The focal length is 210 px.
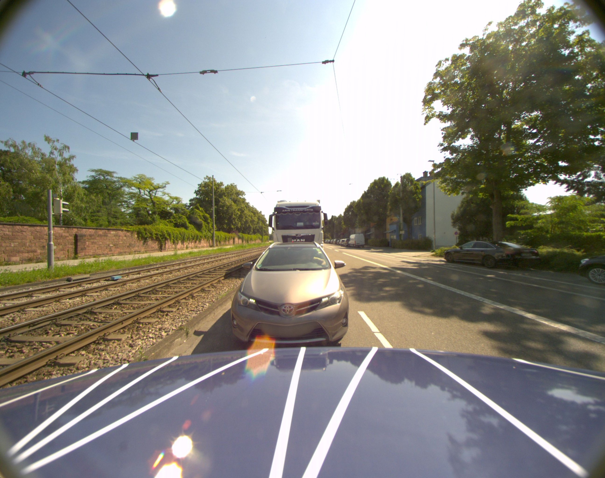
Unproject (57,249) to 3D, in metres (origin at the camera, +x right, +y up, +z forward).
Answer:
(-14.43, -0.47, 12.43)

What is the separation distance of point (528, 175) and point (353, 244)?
101ft

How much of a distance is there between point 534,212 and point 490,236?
3.22m

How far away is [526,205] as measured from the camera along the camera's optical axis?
16234 mm

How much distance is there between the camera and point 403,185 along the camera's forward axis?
3106cm

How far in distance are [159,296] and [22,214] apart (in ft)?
104

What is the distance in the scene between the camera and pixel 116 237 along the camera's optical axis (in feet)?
53.5

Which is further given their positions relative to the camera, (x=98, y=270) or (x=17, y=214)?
(x=17, y=214)

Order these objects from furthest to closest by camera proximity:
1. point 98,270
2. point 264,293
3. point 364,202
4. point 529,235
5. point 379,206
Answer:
1. point 364,202
2. point 379,206
3. point 529,235
4. point 98,270
5. point 264,293

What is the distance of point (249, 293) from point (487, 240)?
2397cm

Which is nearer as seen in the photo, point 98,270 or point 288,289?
point 288,289

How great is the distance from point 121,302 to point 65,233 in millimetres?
12408

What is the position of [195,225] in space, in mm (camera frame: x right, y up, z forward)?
(-15498, 2260, 30370)

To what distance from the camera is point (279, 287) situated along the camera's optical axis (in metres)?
3.21

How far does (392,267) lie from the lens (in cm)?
1158

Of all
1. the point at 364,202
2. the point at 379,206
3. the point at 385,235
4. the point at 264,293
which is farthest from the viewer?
the point at 385,235

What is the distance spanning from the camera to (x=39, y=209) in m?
24.2

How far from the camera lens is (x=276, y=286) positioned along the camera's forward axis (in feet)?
10.9

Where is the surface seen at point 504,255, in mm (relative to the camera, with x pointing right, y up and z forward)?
(9884, -682, 10444)

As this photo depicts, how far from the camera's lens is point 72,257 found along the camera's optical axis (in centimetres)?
1328

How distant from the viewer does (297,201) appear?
1122cm

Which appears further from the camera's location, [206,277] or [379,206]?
[379,206]

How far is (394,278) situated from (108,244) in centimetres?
1948
